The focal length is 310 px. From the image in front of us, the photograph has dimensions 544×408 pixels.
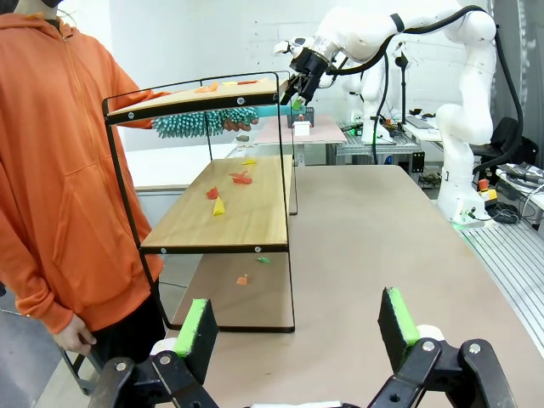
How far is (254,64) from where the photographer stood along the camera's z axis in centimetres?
336.7

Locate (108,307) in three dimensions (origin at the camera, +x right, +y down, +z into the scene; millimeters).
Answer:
(-361, 216, 585)

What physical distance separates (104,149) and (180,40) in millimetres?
2748

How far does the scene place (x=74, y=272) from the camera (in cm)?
51.0

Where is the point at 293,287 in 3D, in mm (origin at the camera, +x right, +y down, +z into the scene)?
(37, 142, 540)

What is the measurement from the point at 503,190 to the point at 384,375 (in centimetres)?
116.9

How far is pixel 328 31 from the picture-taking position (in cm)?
73.7

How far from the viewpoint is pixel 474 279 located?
497 millimetres

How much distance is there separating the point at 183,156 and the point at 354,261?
1094mm

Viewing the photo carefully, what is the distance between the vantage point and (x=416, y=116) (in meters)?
2.784

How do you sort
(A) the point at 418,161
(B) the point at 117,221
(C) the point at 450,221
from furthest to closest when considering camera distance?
(A) the point at 418,161 → (C) the point at 450,221 → (B) the point at 117,221

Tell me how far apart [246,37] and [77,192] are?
132.96 inches

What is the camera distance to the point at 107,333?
62.7 cm

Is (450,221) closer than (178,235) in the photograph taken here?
No

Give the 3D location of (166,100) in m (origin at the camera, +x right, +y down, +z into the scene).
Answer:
(-0.119, -0.120, 0.314)

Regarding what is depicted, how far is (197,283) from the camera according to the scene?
564mm

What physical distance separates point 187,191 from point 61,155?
9.86 inches

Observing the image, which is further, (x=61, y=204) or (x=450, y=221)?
(x=450, y=221)

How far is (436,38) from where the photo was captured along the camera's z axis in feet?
9.836

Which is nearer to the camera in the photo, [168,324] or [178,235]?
[178,235]

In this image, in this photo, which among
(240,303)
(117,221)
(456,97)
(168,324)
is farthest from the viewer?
(456,97)

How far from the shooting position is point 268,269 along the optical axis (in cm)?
59.6

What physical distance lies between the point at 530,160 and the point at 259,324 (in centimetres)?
344.6
